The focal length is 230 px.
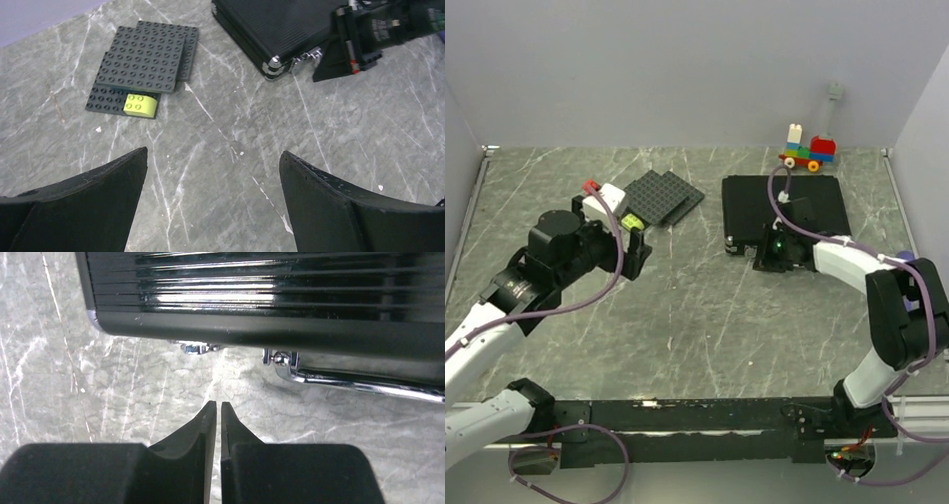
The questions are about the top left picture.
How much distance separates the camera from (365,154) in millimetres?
404

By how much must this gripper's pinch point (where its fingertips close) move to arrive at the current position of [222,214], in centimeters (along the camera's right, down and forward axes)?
(0.7, 12.2, 21.4)

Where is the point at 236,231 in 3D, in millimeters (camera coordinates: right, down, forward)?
(22, 163, 356)

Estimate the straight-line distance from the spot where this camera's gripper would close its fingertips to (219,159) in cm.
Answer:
24.7

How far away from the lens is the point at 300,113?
427mm

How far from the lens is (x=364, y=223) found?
61 millimetres

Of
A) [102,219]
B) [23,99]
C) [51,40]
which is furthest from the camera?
[51,40]

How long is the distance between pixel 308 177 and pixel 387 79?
1.587ft

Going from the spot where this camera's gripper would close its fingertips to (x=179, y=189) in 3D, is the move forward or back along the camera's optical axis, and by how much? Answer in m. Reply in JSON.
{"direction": "forward", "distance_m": 0.225}

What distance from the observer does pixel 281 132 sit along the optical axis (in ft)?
1.355

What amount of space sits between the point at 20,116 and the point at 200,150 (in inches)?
13.11

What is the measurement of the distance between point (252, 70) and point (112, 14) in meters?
0.331

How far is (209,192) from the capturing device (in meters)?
0.374

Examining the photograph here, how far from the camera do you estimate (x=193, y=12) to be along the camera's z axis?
1.643 ft

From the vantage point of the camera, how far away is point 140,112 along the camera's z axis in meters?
0.387

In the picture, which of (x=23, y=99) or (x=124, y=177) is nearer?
(x=124, y=177)

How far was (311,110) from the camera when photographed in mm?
430

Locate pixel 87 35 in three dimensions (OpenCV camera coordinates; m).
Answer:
(-0.283, -0.195, 0.472)

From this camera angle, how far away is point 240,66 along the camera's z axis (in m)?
0.457

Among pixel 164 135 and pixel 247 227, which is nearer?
pixel 247 227

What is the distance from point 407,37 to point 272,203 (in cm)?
29.7

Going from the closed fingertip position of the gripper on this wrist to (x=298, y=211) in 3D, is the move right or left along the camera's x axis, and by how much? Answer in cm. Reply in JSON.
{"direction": "right", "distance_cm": 4.4}

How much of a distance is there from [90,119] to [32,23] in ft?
0.803

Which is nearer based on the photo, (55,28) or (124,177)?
(124,177)

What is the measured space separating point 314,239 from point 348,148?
367 mm

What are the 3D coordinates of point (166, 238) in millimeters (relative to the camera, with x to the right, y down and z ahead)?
(-85, 172, 349)

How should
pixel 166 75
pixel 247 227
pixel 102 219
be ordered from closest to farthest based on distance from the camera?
pixel 102 219 → pixel 247 227 → pixel 166 75
